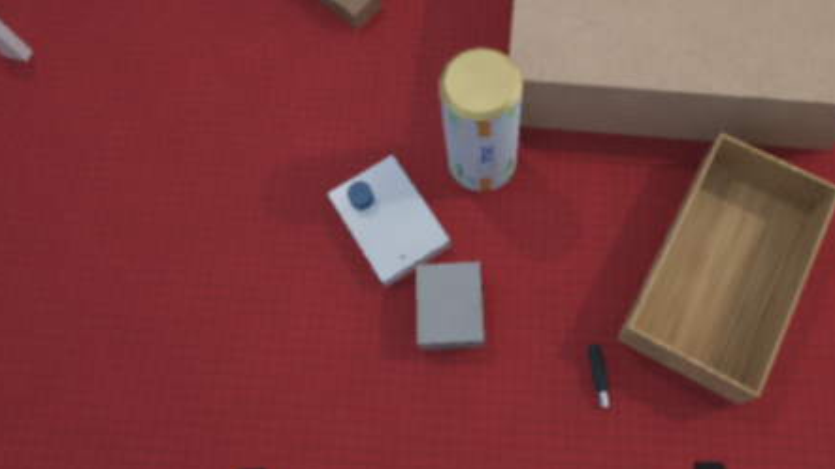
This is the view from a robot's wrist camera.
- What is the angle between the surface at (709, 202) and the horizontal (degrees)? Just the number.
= 0
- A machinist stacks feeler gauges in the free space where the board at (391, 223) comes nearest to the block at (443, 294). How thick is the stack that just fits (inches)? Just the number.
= 0.2
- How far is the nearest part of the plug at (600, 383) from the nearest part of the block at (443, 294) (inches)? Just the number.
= 2.9
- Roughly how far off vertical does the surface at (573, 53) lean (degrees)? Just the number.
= 90
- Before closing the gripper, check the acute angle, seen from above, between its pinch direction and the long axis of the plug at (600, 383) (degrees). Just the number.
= 84
